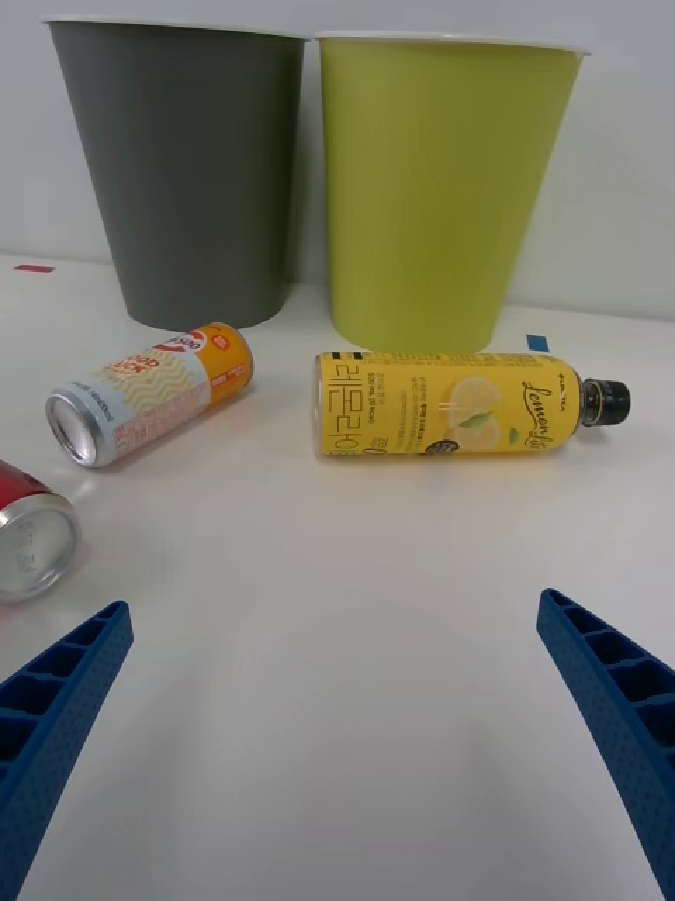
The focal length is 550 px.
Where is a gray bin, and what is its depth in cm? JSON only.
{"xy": [182, 185], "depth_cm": 42.9}
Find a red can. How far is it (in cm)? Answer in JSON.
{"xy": [30, 535], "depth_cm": 23.8}
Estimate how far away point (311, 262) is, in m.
0.62
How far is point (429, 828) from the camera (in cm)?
18.5
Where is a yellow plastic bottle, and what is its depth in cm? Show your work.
Pixel: (450, 404)
Endpoints: (472, 356), (472, 455)
Size in pixels = 455 - 356 = 99 px
Actual size ≈ 6.2 cm
Distance = focal length * actual size / size in pixels = 550 * 6.2 / 99 = 34.4 cm
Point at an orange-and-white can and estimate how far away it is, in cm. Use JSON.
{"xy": [148, 393], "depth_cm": 33.0}
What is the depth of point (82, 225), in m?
0.64
